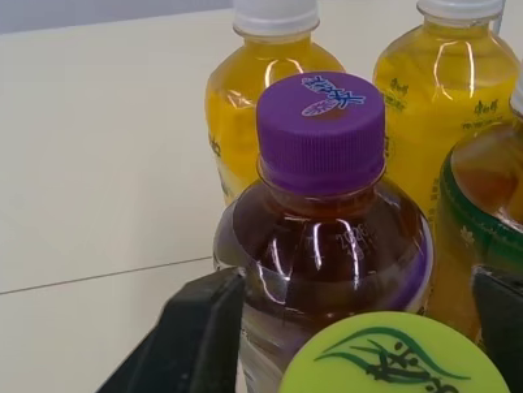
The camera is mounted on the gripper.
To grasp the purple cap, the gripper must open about 3 cm.
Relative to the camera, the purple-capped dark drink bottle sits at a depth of 12 cm.
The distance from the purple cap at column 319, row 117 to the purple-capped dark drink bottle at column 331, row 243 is 3 cm.
